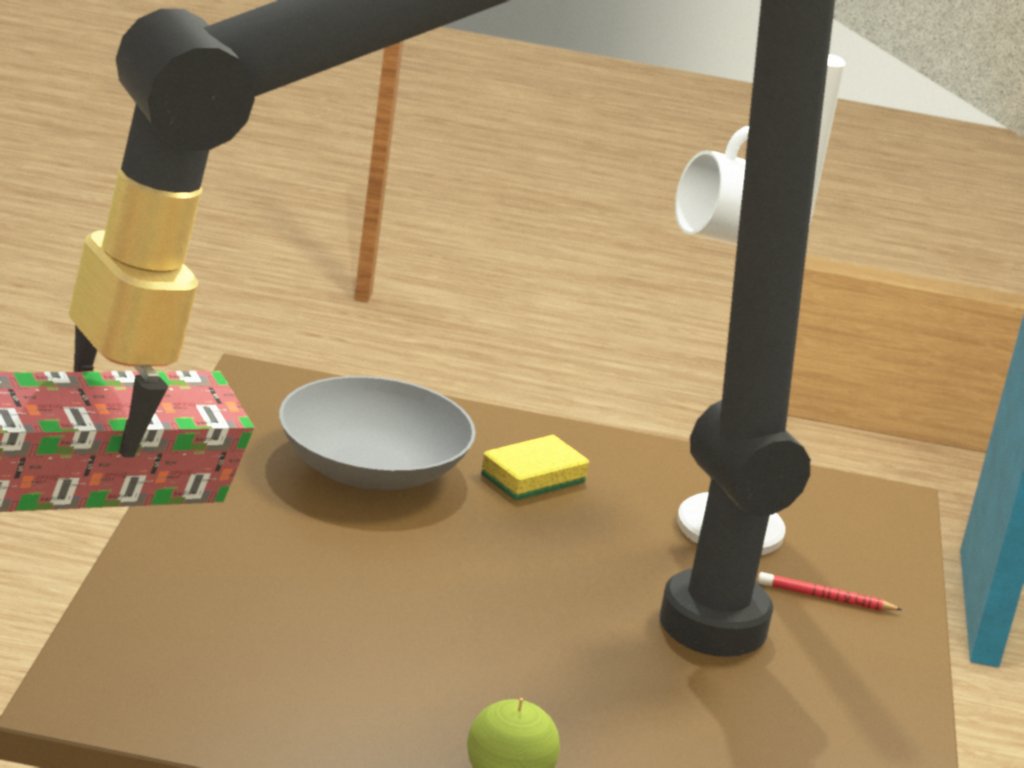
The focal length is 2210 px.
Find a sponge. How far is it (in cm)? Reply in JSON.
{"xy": [534, 467], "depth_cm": 206.0}
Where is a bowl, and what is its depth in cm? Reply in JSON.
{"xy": [376, 431], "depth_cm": 211.4}
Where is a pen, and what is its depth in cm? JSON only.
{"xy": [825, 592], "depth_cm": 196.5}
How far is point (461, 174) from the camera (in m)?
5.369
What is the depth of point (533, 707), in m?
1.648
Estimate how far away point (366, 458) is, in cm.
207.4
